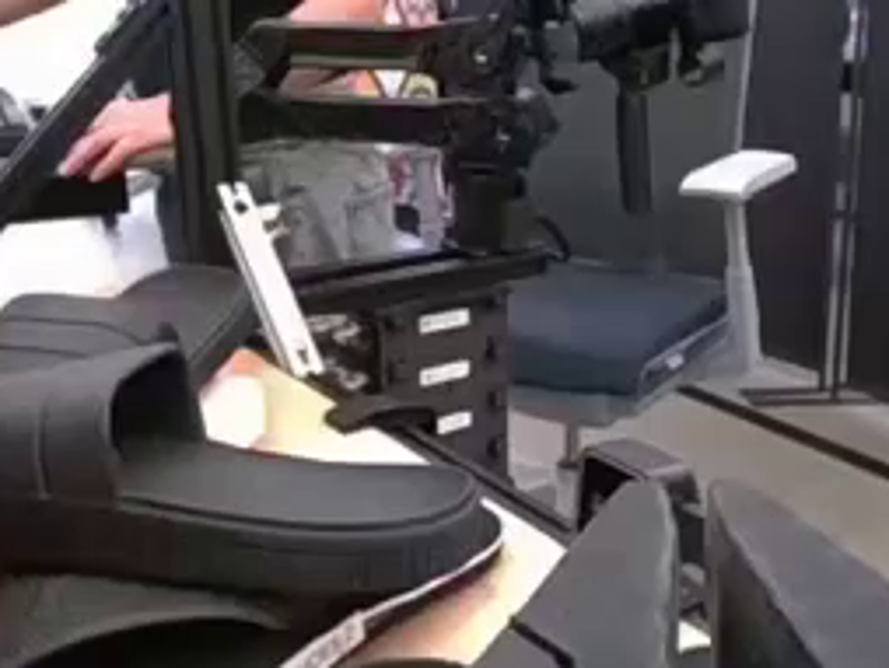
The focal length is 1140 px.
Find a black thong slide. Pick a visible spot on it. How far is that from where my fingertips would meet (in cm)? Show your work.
Where the fingertips would meet: pixel (684, 518), depth: about 11.0 cm
Black thong slide: pixel (54, 477), depth: about 37.3 cm
Forward = object depth - fingertip depth = 37.3 - 11.0 = 26.3 cm
Right of the fingertips: about -18.4 cm
Down from the fingertips: about 3.3 cm
Straight-line distance = sqrt(forward^2 + right^2 + down^2) = sqrt(26.3^2 + (-18.4)^2 + 3.3^2) = 32.3 cm
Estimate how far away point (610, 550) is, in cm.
8.8
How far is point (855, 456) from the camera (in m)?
2.648
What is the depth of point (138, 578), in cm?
39.3
